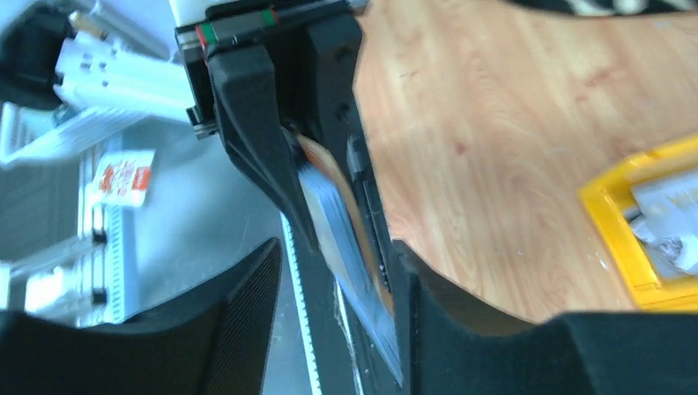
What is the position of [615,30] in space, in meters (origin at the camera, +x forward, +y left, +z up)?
(0.426, -0.304, 0.191)

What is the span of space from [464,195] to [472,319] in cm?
39.8

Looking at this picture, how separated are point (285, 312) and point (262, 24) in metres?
0.436

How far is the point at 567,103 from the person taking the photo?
0.430 m

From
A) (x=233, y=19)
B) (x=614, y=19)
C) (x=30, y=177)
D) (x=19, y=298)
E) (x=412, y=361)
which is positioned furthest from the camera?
(x=30, y=177)

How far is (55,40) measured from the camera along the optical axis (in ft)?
1.189

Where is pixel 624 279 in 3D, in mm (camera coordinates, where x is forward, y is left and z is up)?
(368, -272, -80)

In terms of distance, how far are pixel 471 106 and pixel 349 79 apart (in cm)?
35.2

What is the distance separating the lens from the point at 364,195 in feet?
1.673

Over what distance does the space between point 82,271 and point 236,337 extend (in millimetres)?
783

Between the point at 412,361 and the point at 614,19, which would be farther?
the point at 614,19

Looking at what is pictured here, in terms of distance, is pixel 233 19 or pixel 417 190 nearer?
pixel 233 19

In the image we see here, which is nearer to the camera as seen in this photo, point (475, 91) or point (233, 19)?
point (233, 19)

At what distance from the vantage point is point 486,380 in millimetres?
54

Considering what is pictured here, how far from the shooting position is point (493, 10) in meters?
0.495

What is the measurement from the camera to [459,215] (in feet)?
1.477

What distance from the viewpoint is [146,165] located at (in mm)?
697

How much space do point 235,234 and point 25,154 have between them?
487mm

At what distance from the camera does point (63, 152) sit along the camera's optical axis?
2.504ft

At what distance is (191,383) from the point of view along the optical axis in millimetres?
67

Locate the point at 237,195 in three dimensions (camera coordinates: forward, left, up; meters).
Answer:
(0.599, 0.175, 0.003)

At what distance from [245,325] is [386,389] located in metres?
0.392

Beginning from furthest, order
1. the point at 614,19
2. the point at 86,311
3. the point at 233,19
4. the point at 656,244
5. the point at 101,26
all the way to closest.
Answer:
1. the point at 86,311
2. the point at 101,26
3. the point at 614,19
4. the point at 656,244
5. the point at 233,19
